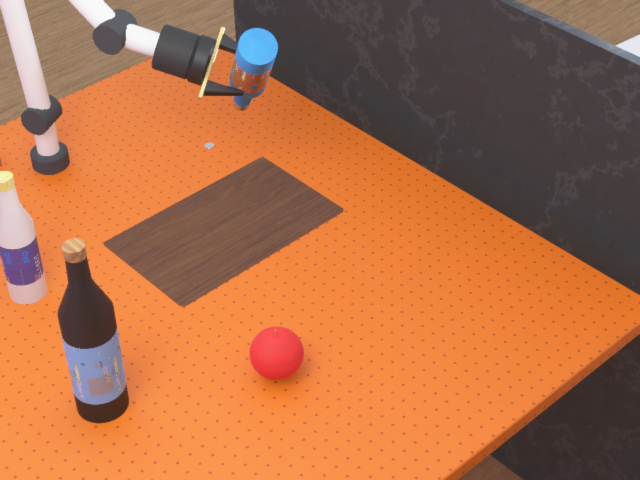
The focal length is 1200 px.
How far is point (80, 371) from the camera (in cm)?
165.9
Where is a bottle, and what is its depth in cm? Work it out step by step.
Position in the image: (252, 65)
Edge pixels: (233, 64), (269, 74)
Size in the image = sqrt((269 - 233)^2 + (74 - 64)^2) = 37 px
Physical size: about 5.7 cm
Distance = focal length * physical size / size in the image = 1200 * 5.7 / 37 = 184.9 cm
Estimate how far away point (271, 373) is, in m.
1.75
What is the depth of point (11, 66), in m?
3.90
